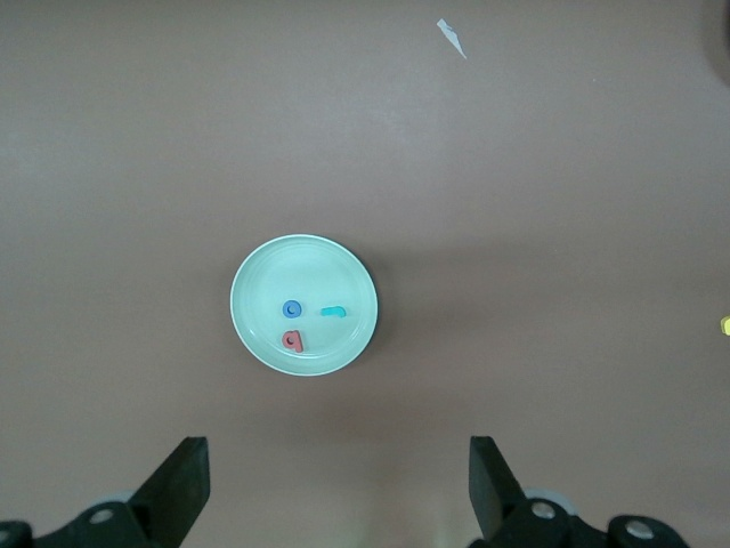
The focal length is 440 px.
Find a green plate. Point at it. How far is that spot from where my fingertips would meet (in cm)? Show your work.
Where the fingertips would meet: pixel (340, 446), depth: about 16.4 cm
Green plate: pixel (302, 293), depth: about 60.9 cm
Forward = object depth - fingertip depth = 60.9 - 16.4 = 44.5 cm
Right of the fingertips: about -8.0 cm
Down from the fingertips: about -4.2 cm
Distance = sqrt(forward^2 + right^2 + down^2) = sqrt(44.5^2 + (-8.0)^2 + (-4.2)^2) = 45.4 cm
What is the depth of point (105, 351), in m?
0.646
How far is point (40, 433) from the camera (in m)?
0.682
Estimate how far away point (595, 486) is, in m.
0.669
